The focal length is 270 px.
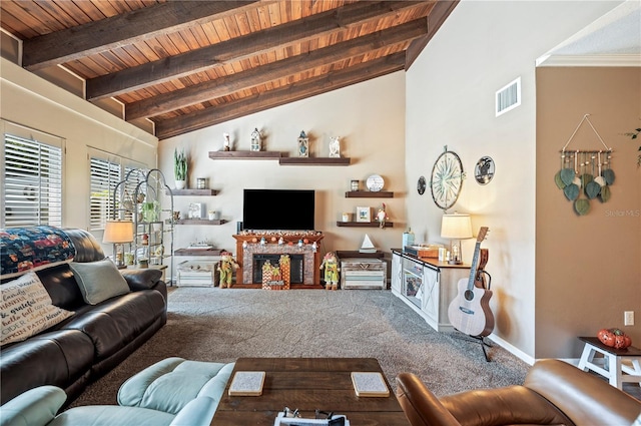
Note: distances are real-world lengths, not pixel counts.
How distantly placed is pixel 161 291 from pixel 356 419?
2.93 metres

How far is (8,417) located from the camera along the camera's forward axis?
1062mm

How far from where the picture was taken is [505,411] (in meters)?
1.32

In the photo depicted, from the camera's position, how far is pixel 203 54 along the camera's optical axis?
11.1 feet

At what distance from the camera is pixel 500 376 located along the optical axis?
228cm

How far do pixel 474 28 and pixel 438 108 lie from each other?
1082mm

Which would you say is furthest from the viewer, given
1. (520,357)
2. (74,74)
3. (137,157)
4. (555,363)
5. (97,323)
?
(137,157)

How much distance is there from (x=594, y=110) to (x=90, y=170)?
5.68m

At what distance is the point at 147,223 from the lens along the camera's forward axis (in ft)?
14.3

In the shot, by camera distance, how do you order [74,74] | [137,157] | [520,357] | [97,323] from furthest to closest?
[137,157]
[74,74]
[520,357]
[97,323]

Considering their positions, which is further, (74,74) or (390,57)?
(390,57)

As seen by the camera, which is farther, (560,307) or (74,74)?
(74,74)

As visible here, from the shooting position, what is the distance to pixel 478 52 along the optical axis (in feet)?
10.5

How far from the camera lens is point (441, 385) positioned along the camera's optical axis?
2154 millimetres

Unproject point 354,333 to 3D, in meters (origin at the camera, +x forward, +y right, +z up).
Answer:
(3.09, 0.38, -1.36)

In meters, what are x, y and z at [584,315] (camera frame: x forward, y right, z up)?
(2.43, 2.34, -0.91)

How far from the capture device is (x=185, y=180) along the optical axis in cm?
537

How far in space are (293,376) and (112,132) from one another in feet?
14.8

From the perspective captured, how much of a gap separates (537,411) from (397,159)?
15.1 ft

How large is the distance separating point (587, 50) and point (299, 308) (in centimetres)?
404

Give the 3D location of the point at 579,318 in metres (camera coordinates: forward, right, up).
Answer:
(2.43, 2.30, -0.93)

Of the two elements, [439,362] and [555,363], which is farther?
[439,362]

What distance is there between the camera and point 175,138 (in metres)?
5.40
